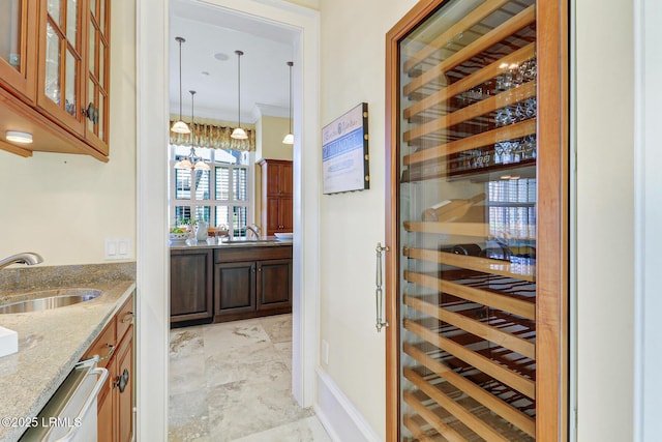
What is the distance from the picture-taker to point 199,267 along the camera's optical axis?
365cm

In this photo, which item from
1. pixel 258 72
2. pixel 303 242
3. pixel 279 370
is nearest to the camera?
pixel 303 242

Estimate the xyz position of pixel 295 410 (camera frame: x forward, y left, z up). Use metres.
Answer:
(2.18, 0.25, -1.32)

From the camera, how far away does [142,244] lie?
177cm

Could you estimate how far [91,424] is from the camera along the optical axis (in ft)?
2.96

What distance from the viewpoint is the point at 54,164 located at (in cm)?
164

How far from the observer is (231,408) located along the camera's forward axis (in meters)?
2.18

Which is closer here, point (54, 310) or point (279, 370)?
point (54, 310)

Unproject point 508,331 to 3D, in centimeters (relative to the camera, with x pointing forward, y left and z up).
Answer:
(88, -50, -31)

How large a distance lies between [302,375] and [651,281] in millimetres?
2090

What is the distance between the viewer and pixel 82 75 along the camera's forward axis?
1312 millimetres

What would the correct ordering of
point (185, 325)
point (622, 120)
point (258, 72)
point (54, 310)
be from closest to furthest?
point (622, 120), point (54, 310), point (185, 325), point (258, 72)

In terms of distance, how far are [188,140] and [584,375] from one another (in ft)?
23.5

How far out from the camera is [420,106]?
1262 mm

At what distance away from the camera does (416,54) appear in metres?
1.28

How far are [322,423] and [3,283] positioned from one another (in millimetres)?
1903

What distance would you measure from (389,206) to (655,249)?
90 centimetres

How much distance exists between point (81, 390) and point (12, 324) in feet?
1.48

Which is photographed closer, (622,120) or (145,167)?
(622,120)

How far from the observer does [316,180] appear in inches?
87.0

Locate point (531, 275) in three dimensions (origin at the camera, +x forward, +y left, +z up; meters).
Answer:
(0.81, -0.52, -0.14)

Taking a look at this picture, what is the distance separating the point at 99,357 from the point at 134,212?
0.92 metres

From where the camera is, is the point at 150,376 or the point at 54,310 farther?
the point at 150,376
